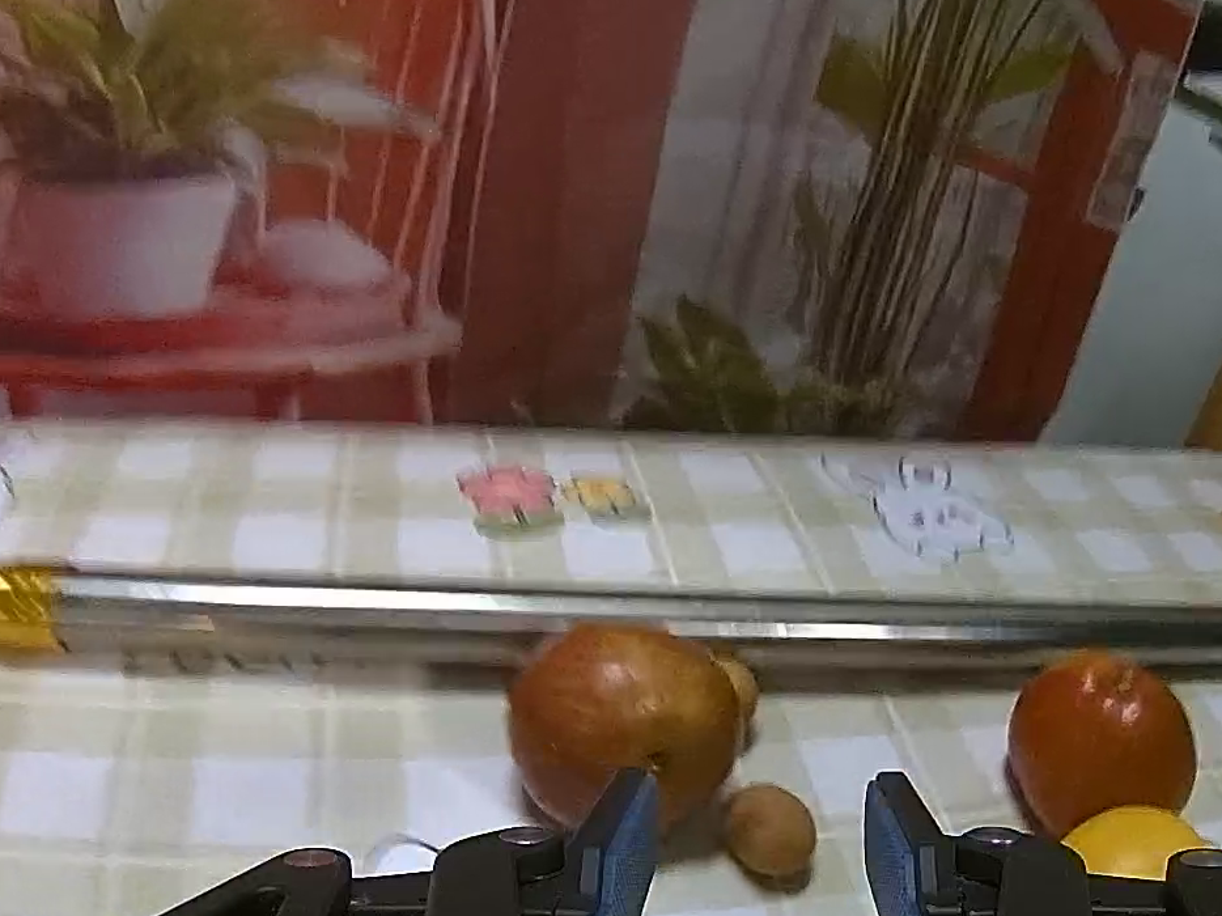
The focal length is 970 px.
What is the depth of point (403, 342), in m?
0.65
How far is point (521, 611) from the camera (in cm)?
33.3
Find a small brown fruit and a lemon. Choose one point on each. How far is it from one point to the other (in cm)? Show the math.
Small brown fruit: pixel (769, 831), depth ≈ 28.9 cm
Lemon: pixel (1133, 836), depth ≈ 27.1 cm
Offset in the image plane ≈ 11.1 cm
Depth offset = 28.9 - 27.1 = 1.8 cm
Straight-line distance = √(offset in the image plane² + depth offset²) = √(11.1² + 1.8²) = 11.2 cm
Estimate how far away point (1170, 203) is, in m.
1.07
